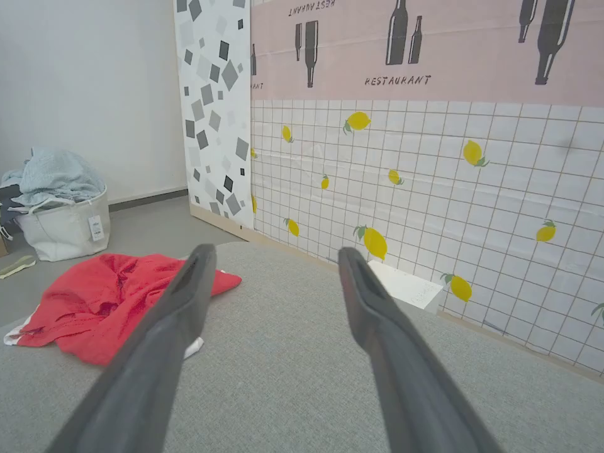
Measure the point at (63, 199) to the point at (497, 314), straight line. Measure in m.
Around 1.500 metres, point to point.
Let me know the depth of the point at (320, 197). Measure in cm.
That's 107.9 centimetres.
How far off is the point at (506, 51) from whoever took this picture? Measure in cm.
The camera is 67.3 centimetres from the point at (506, 51).
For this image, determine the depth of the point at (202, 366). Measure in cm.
The point at (202, 366) sits about 29.3 centimetres away.
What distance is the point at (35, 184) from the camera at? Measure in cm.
Somewhere near 109.3 centimetres.
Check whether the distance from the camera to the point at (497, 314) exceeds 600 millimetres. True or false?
true
